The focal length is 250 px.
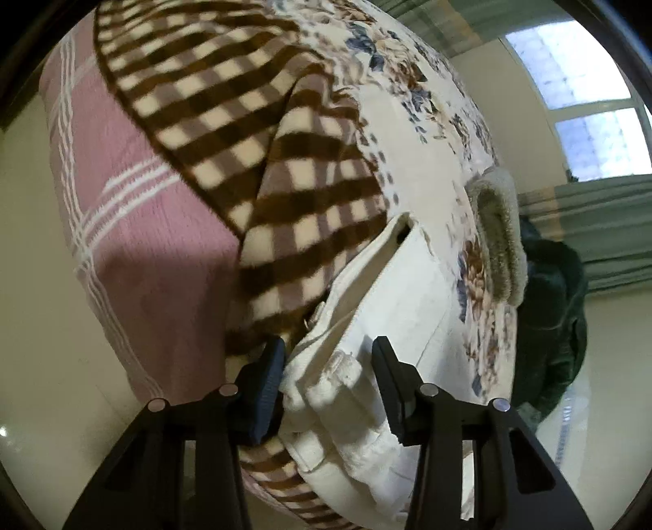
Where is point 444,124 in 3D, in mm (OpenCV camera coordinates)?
(249, -316, 402)

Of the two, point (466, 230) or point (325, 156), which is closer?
point (325, 156)

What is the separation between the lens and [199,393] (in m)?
0.129

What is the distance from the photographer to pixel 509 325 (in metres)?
0.612

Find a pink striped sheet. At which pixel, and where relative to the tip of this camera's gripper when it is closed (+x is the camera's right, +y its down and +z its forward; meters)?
(135, 228), offset (-0.111, -0.063, -0.019)

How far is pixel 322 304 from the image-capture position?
0.151 metres

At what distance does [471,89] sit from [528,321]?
1.571 meters

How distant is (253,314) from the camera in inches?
5.32

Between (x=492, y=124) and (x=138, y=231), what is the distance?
6.379 ft

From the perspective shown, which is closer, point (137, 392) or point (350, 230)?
point (137, 392)

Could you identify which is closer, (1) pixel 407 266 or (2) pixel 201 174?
(2) pixel 201 174

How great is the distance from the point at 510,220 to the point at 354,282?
0.419 metres

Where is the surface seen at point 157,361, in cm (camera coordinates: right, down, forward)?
(-9.9, 5.0, 11.7)

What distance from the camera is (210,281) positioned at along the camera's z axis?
0.130m

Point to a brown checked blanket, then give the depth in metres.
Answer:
(228, 106), 0.125 metres

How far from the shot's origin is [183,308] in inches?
4.94

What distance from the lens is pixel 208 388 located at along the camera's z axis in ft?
0.434

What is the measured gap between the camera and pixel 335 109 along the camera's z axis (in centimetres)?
16.1

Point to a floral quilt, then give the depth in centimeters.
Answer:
(428,135), 32.3 centimeters

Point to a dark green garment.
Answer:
(554, 318)

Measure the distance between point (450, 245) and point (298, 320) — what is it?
0.251 metres
